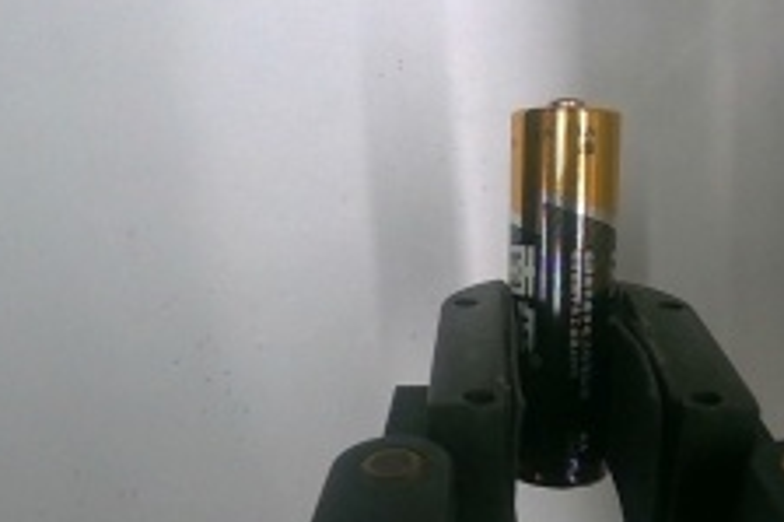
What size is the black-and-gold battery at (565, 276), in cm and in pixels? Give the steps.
True span ≈ 4.5 cm
Edges: (565, 99), (565, 485)
Span in the image = 485 - 99 = 386 px
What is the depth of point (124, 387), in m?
0.14
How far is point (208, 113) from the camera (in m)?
0.14
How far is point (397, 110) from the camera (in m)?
0.14
